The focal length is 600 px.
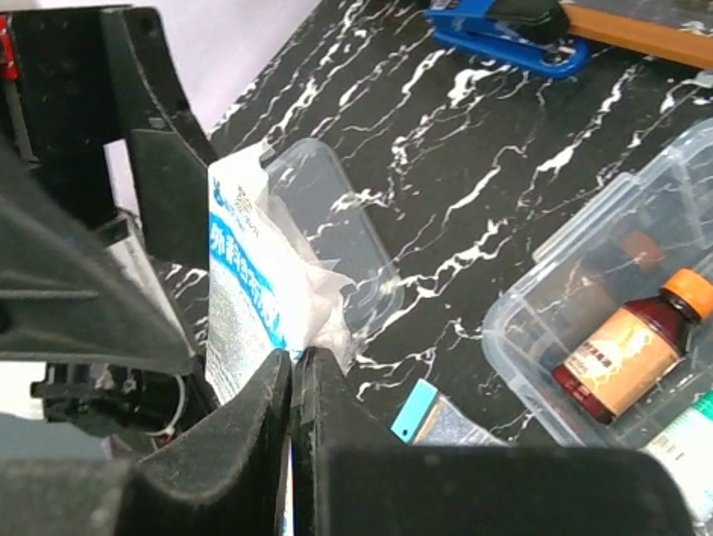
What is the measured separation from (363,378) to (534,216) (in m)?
0.182

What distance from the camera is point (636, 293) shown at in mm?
380

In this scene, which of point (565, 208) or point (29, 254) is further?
point (565, 208)

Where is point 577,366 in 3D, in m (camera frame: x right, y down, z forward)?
(0.128, 0.058, 0.351)

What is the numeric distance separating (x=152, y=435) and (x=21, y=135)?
1.362 ft

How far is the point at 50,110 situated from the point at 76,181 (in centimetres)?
2.9

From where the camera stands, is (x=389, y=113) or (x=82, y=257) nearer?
(x=82, y=257)

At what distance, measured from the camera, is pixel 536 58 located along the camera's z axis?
1.627ft

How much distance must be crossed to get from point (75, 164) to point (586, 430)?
282mm

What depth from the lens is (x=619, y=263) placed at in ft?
1.106

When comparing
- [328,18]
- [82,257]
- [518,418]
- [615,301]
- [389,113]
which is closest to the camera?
[82,257]

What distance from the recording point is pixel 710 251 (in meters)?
0.379

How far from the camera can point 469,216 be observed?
0.483m

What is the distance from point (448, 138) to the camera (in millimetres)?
524

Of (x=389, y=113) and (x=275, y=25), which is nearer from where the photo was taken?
(x=389, y=113)

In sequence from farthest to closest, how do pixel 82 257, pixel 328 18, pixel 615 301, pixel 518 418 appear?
pixel 328 18
pixel 518 418
pixel 615 301
pixel 82 257

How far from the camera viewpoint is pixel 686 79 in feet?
1.416

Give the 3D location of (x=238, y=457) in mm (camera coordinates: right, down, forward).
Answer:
(-15, 25, 76)

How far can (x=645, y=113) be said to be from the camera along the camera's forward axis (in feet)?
1.438

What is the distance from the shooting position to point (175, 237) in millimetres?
240

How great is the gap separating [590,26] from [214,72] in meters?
0.435

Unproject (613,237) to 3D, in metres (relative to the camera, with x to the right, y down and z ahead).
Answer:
(0.132, -0.015, 0.312)
